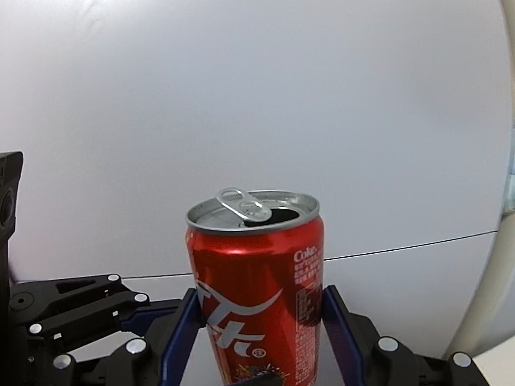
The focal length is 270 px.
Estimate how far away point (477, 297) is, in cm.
41.3
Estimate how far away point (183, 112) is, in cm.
25.3
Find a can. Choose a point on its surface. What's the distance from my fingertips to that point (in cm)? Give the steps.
Where the fingertips would meet: at (261, 303), depth: about 12.9 cm
Can: at (259, 273), depth: about 8.8 cm
Ahead = object depth - fingertip depth = 8.8 - 12.9 = -4.1 cm
Right of the fingertips: about -0.1 cm
Down from the fingertips: about -2.2 cm
Total distance = sqrt(ahead^2 + right^2 + down^2) = sqrt((-4.1)^2 + (-0.1)^2 + (-2.2)^2) = 4.7 cm
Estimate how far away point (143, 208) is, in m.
0.292
